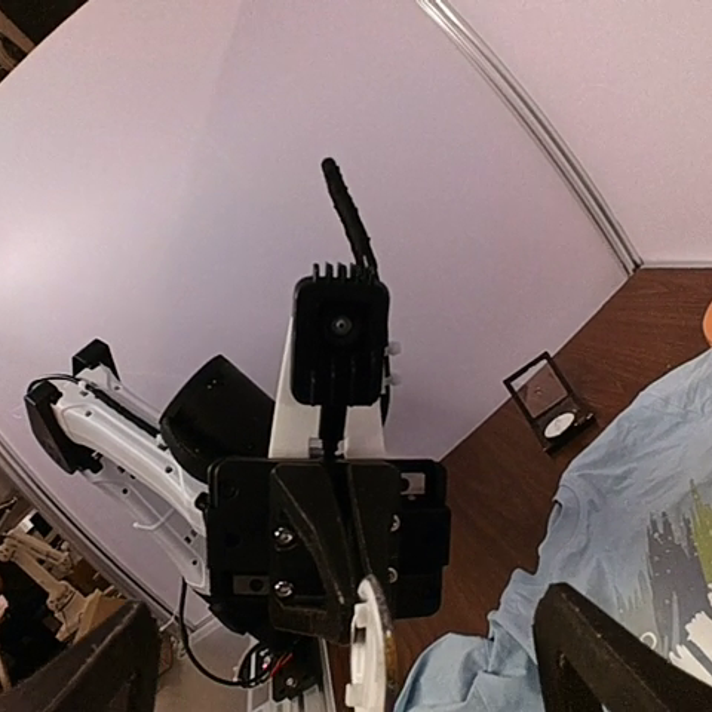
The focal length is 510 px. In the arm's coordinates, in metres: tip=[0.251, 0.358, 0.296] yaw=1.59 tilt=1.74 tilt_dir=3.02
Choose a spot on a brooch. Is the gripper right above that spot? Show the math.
Brooch: at (370, 653)
Where the gripper would land: (382, 651)
Error right in the picture: about -0.006 m
Error up in the picture: about 0.007 m
Picture right, in the arm's axes = (cos(yaw), sin(yaw)) = (cos(1.59), sin(1.59)) = (-0.019, 1.000)
Picture up, in the arm's axes = (-sin(yaw), cos(yaw)) = (-1.000, -0.019)
Move = error right * picture right + error up * picture up = -0.006 * (-0.019, 1.000) + 0.007 * (-1.000, -0.019) = (-0.007, -0.006) m
Goal = tip + move = (0.251, 0.358) + (-0.007, -0.006) = (0.244, 0.352) m
Length of the move = sqrt((-0.007)^2 + (-0.006)^2) = 0.009 m
Lined up (within 0.02 m)? 0.009 < 0.02, so yes
